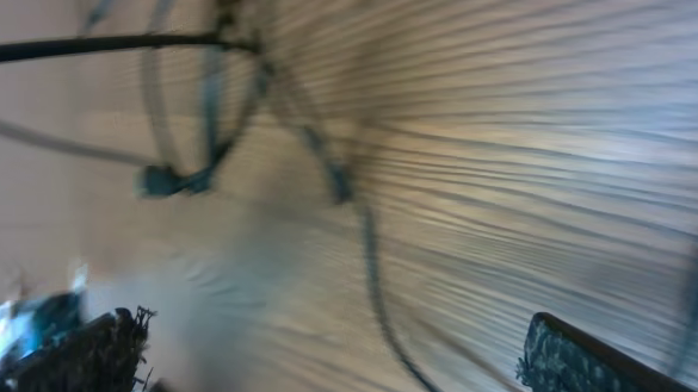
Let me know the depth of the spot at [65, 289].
About 78.9 cm.
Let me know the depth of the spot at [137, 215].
About 54.5 cm.
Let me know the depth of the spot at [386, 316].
About 25.5 cm.
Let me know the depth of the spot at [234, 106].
About 35.8 cm.
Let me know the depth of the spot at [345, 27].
About 26.0 cm.
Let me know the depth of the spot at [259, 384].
About 36.1 cm.
